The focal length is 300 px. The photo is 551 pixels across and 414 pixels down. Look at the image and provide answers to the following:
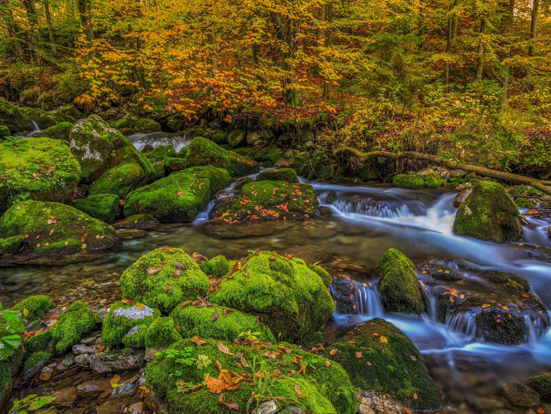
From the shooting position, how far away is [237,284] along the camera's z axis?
3482 millimetres

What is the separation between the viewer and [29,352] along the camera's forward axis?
307 centimetres

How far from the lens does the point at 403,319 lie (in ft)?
16.2

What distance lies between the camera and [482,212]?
774 cm

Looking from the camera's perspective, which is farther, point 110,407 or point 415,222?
point 415,222

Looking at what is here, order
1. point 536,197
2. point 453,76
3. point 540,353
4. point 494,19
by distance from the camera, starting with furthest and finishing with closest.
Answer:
point 453,76 → point 494,19 → point 536,197 → point 540,353

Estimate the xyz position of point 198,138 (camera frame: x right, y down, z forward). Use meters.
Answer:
(-3.13, -2.81, 12.64)

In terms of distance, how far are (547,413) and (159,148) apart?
1400 centimetres

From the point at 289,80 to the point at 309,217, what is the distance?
346 inches

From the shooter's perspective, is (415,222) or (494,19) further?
(494,19)

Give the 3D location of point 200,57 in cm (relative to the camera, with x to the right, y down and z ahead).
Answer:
(-275, -553, 1137)

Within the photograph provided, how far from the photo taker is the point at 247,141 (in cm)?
1615

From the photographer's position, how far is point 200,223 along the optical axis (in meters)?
9.30

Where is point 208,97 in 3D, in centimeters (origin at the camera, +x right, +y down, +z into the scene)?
(-340, -557, 1560)

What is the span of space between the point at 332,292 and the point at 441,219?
19.0 ft

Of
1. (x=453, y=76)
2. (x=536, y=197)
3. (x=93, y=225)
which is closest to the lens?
(x=536, y=197)

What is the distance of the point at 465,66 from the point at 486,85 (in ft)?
20.7

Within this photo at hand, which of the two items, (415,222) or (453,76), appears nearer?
(415,222)

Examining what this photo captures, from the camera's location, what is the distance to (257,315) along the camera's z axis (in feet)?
11.1

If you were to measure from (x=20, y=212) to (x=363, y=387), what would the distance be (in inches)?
303

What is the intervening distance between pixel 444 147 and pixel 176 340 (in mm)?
9327

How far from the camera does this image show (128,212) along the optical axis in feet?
29.9

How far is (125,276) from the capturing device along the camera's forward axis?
12.1 feet
